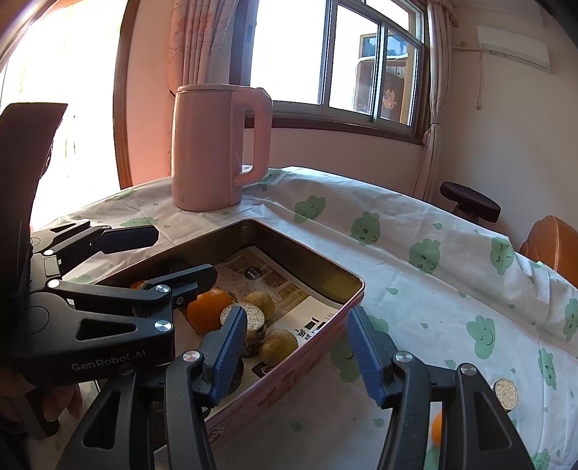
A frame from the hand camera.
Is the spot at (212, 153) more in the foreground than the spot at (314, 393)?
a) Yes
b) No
b
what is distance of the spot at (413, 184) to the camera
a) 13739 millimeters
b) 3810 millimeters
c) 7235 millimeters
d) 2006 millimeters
d
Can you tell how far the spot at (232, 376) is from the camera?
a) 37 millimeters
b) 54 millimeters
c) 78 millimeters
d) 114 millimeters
c
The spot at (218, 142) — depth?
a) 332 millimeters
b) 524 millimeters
a
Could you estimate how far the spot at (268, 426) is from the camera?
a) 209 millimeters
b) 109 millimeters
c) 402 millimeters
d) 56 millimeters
b
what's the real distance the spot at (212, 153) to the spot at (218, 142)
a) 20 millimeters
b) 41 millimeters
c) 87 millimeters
a
